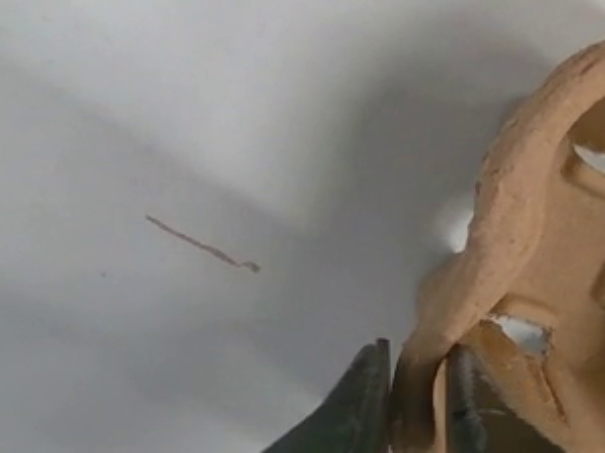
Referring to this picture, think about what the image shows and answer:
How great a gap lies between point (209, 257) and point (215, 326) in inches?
0.62

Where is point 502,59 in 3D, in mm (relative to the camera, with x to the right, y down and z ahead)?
(42, -35, 164)

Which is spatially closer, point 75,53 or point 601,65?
point 601,65

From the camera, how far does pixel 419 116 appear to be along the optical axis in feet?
0.538

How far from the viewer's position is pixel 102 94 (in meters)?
0.149

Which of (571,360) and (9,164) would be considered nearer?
(9,164)

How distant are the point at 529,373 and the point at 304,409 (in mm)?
53

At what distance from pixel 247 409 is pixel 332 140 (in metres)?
0.064

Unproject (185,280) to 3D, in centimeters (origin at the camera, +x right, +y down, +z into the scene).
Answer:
(-2.3, 1.1, 16.5)

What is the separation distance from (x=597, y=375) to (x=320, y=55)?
10.5cm

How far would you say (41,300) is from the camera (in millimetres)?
160

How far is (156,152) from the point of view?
0.154 metres

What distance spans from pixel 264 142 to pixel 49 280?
0.048m

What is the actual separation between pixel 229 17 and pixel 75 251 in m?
0.053

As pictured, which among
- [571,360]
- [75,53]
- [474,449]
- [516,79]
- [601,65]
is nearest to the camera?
[474,449]

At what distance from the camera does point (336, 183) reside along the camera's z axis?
165 mm

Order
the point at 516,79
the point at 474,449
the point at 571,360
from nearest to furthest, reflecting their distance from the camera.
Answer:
the point at 474,449 < the point at 516,79 < the point at 571,360

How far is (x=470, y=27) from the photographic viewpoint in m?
0.159

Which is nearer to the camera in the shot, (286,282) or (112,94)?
(112,94)

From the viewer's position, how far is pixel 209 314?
16.9 cm

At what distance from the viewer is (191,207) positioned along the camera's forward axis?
0.524 ft

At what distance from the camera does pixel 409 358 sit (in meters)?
0.138

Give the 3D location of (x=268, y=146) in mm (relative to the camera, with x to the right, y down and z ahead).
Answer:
(-6, -15, 159)
